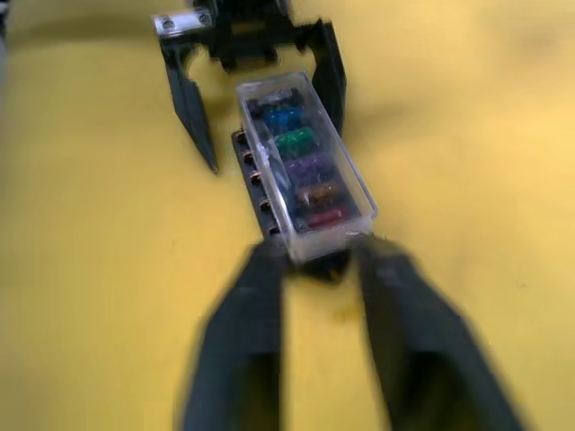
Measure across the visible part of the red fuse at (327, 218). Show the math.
Physical size ≈ 2.1 cm
Opposite edges: (308, 223), (349, 213)
Apparent size = √((349 - 308)² + (223 - 213)²) = 42 px
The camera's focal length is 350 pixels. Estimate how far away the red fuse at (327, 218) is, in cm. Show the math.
Depth = focal length × physical size / apparent size = 350 × 2.1 / 42 = 17.5 cm
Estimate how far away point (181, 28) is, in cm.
19.6
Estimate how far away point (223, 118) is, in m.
0.229
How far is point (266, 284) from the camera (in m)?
0.074
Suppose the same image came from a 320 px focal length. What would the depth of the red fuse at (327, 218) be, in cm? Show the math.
Depth = focal length × physical size / apparent size = 320 × 2.1 / 42 = 16.0 cm
